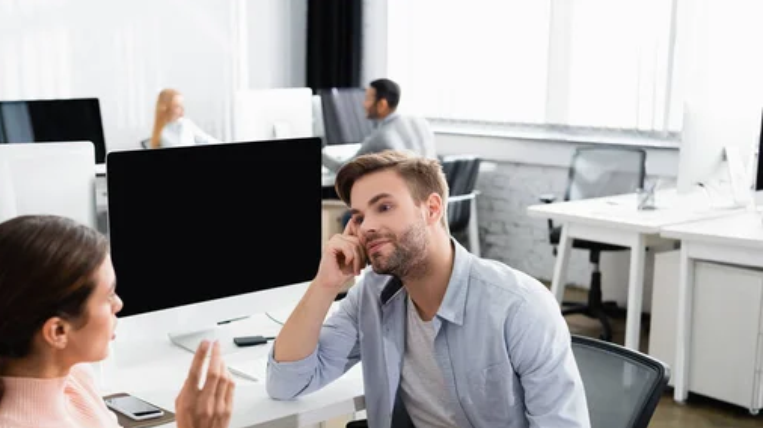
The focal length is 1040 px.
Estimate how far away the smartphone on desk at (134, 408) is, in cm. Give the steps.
Endpoints: (106, 396), (157, 418)
True size ≈ 11.0 cm
Size in the image = √((157 - 106)² + (418 - 396)²) = 56 px
Depth = focal length × true size / size in the image = 1040 × 11.0 / 56 = 204.3 cm
